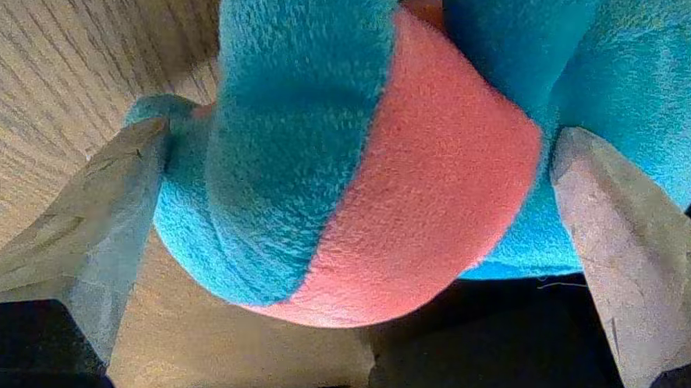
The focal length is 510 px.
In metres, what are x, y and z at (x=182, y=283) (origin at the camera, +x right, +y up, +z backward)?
(-0.103, -0.056, -0.315)

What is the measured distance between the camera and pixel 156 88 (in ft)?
0.515

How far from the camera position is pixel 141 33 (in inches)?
5.36

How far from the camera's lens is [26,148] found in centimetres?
16.4

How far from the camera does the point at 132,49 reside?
14.0 centimetres

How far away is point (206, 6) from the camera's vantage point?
13.5cm

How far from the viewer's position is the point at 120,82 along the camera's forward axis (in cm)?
15.1

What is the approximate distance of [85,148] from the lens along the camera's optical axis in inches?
6.82

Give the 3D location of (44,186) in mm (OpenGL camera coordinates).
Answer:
(-116, 3, -186)

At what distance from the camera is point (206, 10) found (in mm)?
136

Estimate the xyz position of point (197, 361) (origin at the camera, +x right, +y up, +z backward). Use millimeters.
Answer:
(-156, -175, -530)

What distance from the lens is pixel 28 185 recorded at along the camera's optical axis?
0.182 m
